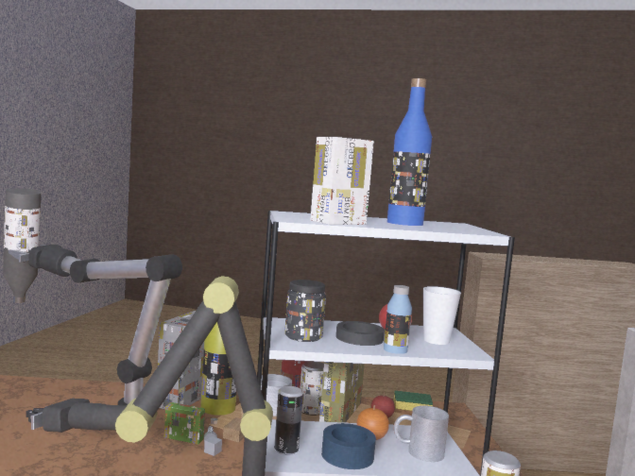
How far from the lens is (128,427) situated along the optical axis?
94.6cm

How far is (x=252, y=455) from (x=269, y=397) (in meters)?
0.439

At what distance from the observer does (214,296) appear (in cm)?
100.1

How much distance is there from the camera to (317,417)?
4.930 ft

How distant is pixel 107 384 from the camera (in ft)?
5.201

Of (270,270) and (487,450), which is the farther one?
(487,450)

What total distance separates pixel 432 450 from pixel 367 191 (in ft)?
1.876

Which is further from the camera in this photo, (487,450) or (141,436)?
(487,450)

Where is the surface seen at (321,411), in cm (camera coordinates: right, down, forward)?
(1.0, 42.4, 147.5)

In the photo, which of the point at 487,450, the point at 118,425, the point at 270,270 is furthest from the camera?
the point at 487,450

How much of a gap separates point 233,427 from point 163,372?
42.8 cm

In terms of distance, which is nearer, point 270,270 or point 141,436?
point 141,436

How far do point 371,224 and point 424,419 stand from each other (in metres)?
0.434

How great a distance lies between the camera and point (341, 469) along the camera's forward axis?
4.017 feet

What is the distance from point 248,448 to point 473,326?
1.863m

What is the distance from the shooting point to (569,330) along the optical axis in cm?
274.6

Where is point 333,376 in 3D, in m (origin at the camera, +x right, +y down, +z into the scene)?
(0.037, 0.334, 1.457)

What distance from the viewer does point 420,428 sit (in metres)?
1.294

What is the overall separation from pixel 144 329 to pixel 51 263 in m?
0.344

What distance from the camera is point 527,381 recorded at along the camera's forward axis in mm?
2762

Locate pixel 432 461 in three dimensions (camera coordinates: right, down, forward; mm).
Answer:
(243, 475, 1295)

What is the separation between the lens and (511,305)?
271.0cm

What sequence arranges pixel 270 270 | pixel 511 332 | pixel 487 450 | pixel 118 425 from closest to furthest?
pixel 118 425 < pixel 270 270 < pixel 487 450 < pixel 511 332
